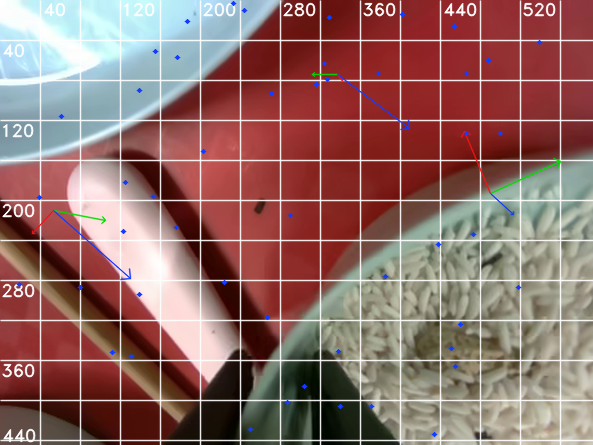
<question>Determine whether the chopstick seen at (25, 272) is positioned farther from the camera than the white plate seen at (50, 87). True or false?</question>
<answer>true</answer>
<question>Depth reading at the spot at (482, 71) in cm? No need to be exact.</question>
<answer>8</answer>
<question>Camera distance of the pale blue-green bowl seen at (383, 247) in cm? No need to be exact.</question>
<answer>8</answer>
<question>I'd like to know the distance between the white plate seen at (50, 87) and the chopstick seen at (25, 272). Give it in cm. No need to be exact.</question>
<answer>5</answer>
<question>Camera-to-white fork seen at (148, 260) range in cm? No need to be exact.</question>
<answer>10</answer>
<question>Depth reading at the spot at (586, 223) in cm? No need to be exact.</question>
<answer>8</answer>
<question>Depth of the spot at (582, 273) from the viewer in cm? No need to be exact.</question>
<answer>8</answer>
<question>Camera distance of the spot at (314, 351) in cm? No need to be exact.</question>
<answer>9</answer>
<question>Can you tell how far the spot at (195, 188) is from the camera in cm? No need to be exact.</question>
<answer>10</answer>
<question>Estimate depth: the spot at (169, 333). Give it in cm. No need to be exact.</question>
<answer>11</answer>
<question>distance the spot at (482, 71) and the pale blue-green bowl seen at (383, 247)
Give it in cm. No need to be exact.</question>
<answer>4</answer>
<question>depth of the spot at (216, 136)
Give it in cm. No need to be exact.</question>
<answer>9</answer>
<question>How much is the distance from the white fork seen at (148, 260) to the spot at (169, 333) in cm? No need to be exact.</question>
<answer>2</answer>
